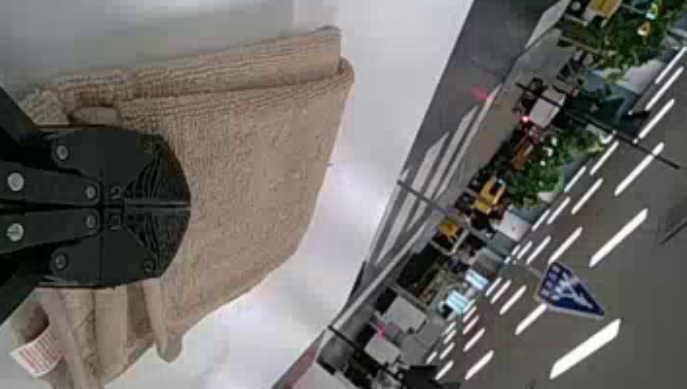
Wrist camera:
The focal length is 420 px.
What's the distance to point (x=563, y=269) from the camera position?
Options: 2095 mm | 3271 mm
3271 mm
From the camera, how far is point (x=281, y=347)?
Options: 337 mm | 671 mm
671 mm
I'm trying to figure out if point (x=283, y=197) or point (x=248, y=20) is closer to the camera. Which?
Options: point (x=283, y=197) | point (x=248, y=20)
point (x=248, y=20)
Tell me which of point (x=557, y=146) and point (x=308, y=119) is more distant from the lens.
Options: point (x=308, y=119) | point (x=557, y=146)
point (x=557, y=146)
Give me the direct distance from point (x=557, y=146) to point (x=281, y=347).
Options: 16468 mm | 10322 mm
10322 mm
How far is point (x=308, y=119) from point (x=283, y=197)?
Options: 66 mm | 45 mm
66 mm
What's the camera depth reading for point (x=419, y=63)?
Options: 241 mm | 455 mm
455 mm
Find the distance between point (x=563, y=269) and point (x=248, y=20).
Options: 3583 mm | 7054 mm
3583 mm
